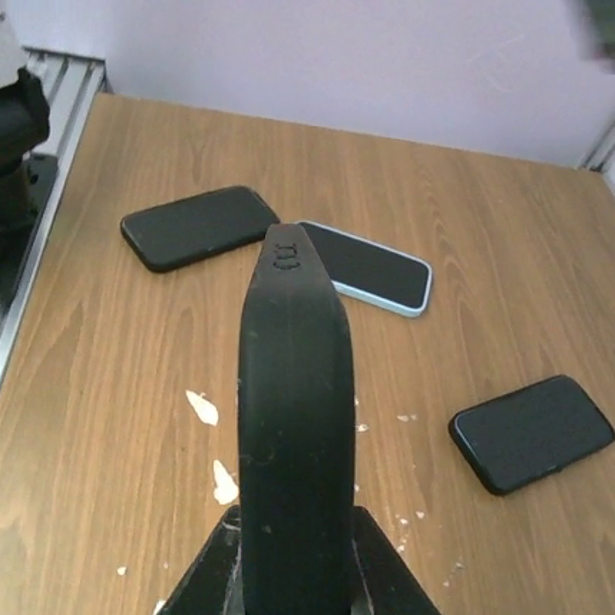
Operator: Hey, how wide's the black phone at pixel (518, 437)?
(A) 3.0 in
(B) 5.7 in
Robot: (A) 3.0 in
Operator: depth of the black phone at pixel (518, 437)
(A) 4.4 in
(B) 7.1 in
(C) 18.6 in
(D) 11.5 in
Robot: (C) 18.6 in
